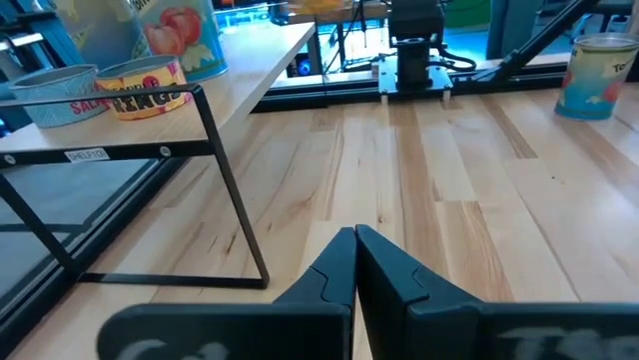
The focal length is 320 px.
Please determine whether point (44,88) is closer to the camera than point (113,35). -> yes
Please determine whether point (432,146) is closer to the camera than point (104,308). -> no
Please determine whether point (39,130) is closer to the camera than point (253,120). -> yes
